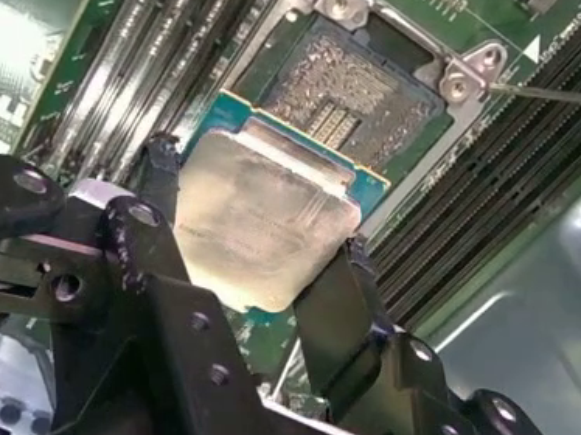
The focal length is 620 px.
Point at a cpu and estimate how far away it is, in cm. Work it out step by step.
Location: (266, 216)
Opposite edges: (179, 171), (332, 256)
Apparent span = sqrt((332 - 179)**2 + (256 - 171)**2) = 175 px
True span ~ 4.2 cm
Distance = focal length * true span / apparent span = 620 * 4.2 / 175 = 14.9 cm
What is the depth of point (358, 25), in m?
0.184
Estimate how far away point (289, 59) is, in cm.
19.0
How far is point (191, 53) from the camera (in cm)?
19.1
